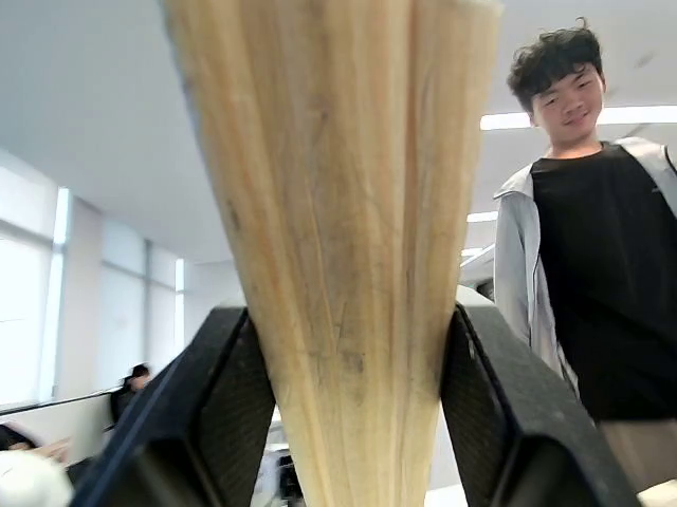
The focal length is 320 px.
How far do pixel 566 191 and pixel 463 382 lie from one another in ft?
3.341

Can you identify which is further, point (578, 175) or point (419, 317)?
point (578, 175)

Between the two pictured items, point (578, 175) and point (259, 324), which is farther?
point (578, 175)

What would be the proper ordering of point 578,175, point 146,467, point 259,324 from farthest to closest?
point 578,175
point 259,324
point 146,467

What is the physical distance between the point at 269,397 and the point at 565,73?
110.9 centimetres

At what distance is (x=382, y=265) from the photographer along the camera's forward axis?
0.062 metres

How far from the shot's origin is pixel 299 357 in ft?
0.234

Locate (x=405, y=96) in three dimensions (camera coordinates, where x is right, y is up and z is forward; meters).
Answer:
(0.008, 0.027, 0.051)

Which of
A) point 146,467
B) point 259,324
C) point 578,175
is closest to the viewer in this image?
point 146,467

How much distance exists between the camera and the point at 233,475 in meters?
0.063

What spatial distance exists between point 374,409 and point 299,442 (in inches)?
0.99

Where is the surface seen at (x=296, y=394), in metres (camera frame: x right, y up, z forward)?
(-0.014, -0.031, 0.078)

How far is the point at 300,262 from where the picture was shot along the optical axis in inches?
2.38

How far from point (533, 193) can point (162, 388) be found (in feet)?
3.399

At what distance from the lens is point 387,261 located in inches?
2.42

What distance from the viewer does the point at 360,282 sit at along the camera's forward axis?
63mm

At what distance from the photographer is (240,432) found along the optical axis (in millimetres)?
66

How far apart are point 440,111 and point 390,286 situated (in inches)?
1.26

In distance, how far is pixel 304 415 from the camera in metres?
0.082

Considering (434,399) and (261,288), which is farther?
(434,399)

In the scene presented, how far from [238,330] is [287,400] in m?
0.025

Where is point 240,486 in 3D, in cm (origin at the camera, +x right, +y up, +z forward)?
(-2.3, -4.5, 6.6)

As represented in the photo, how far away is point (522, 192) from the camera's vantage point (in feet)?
2.894
